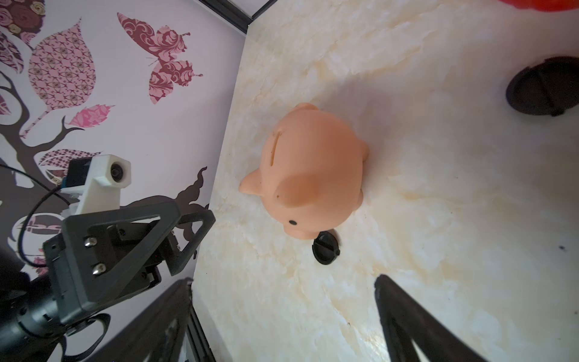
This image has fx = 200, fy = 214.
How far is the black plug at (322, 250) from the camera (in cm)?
24.8
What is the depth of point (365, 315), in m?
0.20
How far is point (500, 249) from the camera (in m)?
0.14
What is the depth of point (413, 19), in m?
0.21
